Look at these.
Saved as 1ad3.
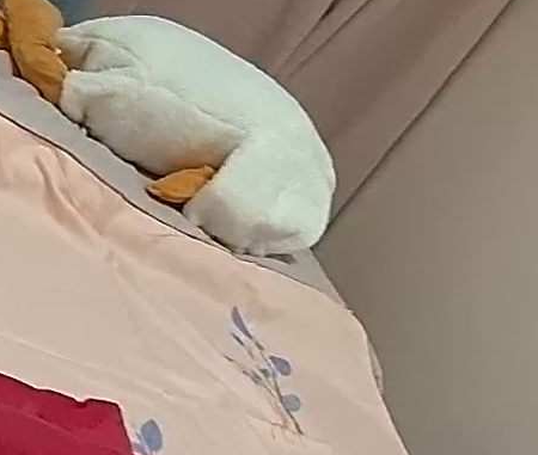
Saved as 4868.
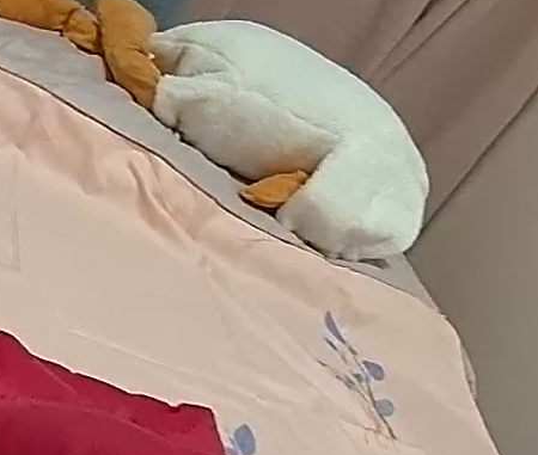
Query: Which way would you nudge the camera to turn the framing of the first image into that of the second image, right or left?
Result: Left.
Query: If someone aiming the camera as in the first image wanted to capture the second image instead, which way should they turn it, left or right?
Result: Left.
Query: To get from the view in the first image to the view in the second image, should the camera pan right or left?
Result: Left.
